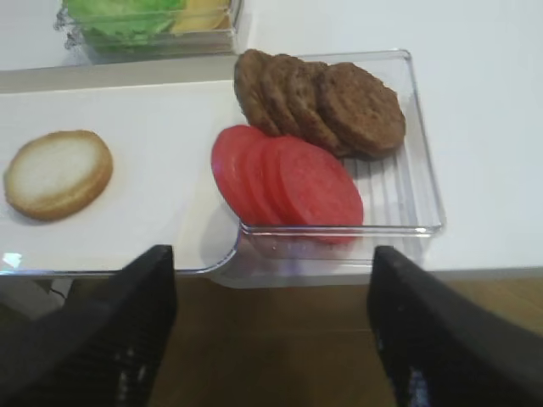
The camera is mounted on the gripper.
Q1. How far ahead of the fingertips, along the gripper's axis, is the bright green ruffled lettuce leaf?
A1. The forward distance from the fingertips along the approach axis to the bright green ruffled lettuce leaf is 39.9 cm.

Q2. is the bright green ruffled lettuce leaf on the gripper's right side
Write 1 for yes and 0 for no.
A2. 0

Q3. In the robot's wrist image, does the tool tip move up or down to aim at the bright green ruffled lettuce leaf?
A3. As shown by the wrist cam, the gripper reaches the bright green ruffled lettuce leaf in aim by moving up.

